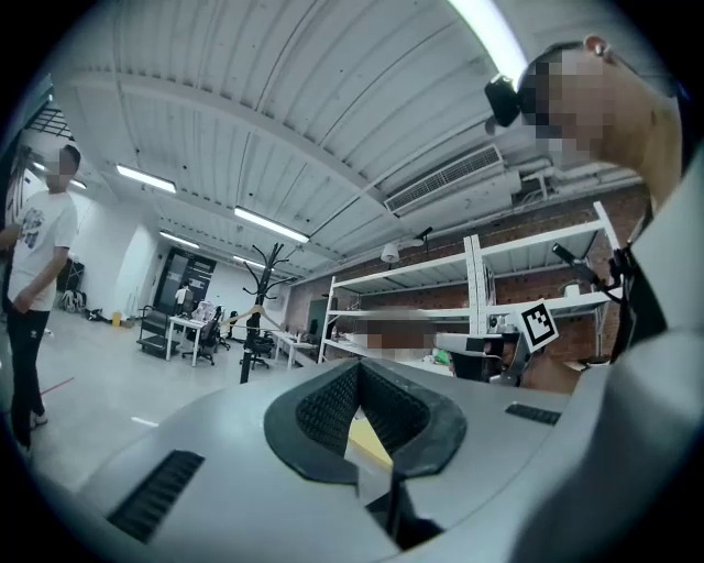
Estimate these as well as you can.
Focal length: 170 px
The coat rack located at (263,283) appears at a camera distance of 1.060 m.
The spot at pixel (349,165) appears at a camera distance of 1.650 m.
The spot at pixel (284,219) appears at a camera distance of 2.833 m.
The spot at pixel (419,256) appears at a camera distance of 2.268 m.
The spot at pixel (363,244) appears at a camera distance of 3.331 m.
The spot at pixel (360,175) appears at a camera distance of 1.749 m.
